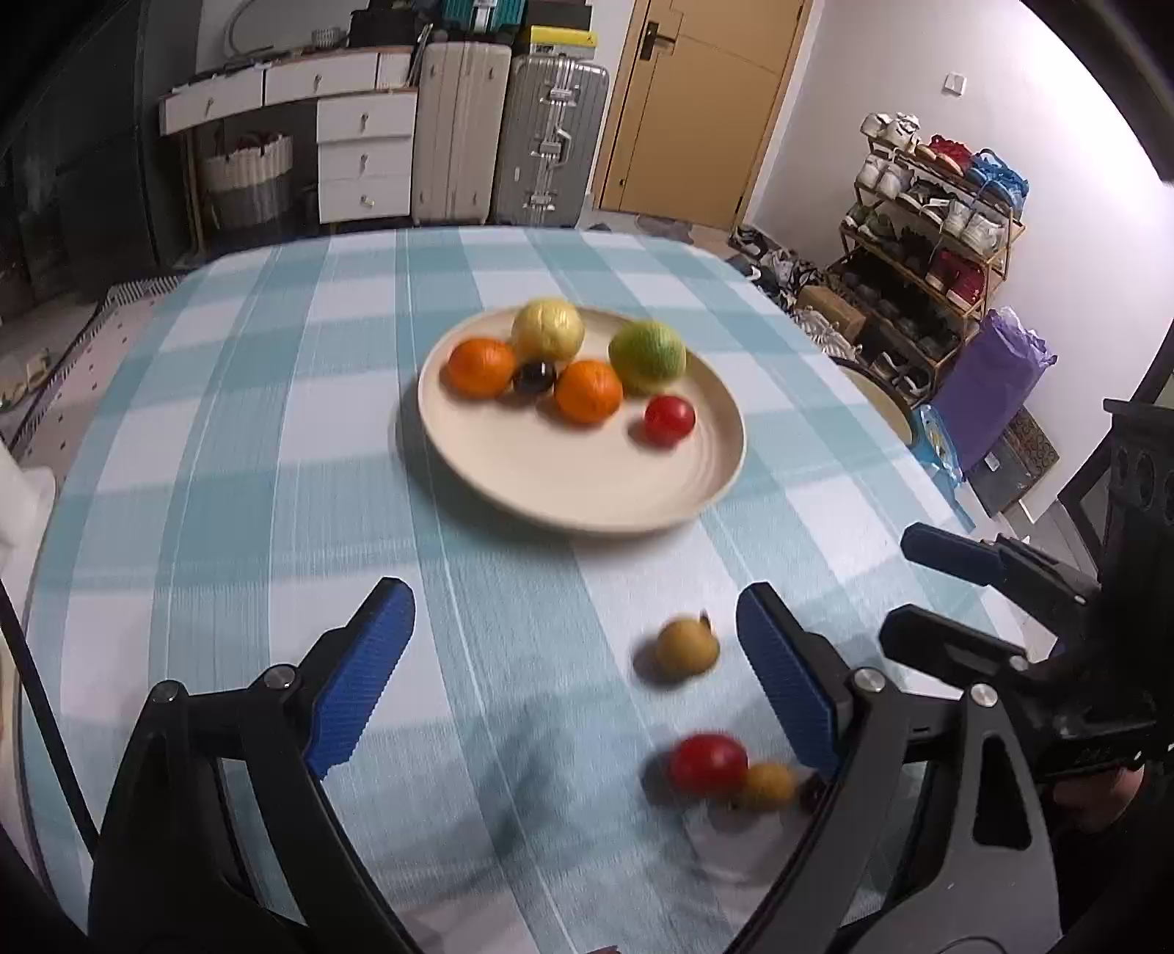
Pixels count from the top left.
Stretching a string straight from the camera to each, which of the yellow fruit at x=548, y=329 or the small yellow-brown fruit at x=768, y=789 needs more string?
the yellow fruit
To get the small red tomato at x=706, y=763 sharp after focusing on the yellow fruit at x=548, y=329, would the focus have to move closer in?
yes
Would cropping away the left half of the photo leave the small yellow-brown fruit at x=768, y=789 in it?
yes
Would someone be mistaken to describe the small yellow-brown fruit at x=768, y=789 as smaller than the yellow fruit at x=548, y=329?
no
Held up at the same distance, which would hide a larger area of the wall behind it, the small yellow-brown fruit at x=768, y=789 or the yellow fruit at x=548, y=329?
the yellow fruit
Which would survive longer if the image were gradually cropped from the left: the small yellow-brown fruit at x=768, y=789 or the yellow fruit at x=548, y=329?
the small yellow-brown fruit
